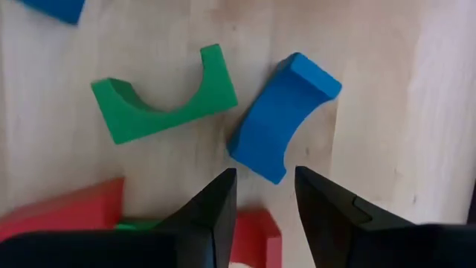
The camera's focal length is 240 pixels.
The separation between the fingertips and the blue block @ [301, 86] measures 0.05 meters.
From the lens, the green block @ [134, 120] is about 0.11 meters away.
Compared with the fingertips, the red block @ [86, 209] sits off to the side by 0.08 meters to the left.
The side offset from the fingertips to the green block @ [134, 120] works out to 0.06 meters to the left.
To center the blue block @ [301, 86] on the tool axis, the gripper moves 0.02 meters to the right and 0.04 meters up.
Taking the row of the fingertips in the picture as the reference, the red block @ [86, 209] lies below it.
